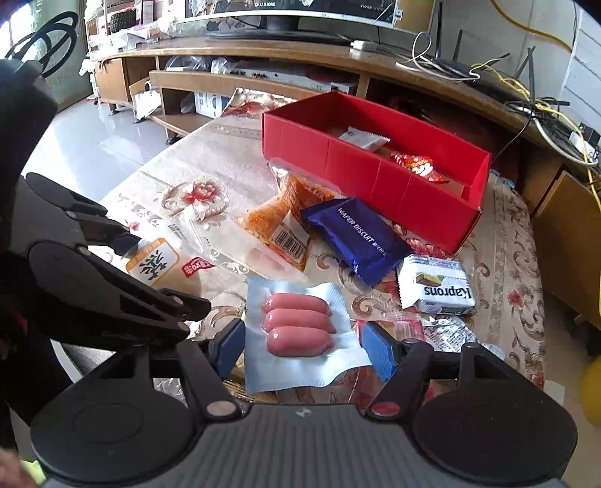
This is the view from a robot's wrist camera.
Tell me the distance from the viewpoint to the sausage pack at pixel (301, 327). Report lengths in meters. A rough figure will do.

Its depth is about 0.14 m.

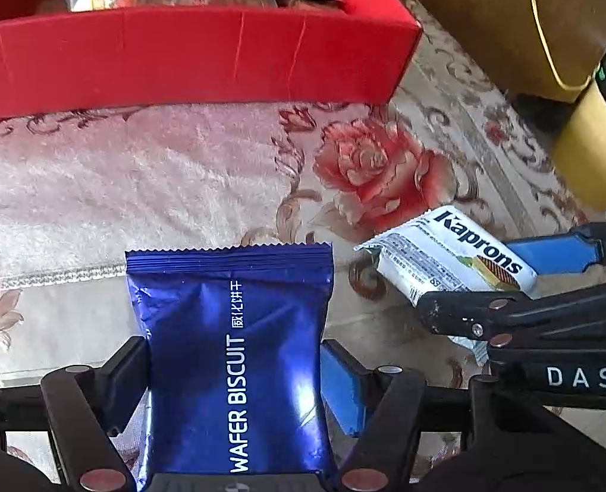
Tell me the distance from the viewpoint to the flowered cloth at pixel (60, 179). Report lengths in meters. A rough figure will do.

Its depth is about 0.21 m.

